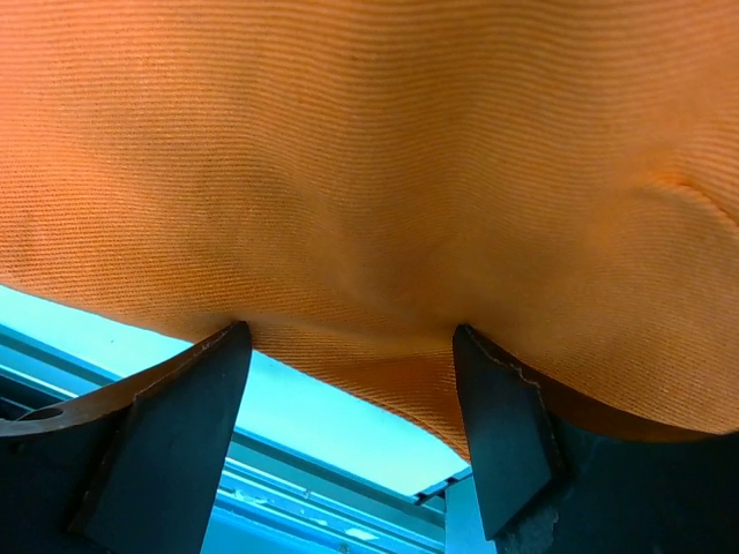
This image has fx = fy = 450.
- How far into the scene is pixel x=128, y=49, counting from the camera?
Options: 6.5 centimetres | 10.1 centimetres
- 10.1 centimetres
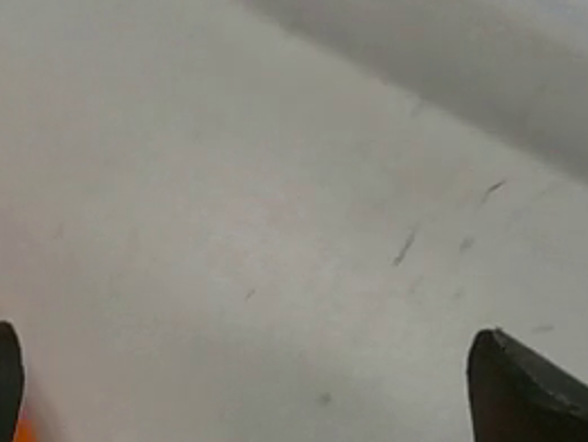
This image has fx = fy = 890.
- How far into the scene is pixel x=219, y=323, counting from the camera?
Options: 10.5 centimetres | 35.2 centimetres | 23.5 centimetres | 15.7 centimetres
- 35.2 centimetres
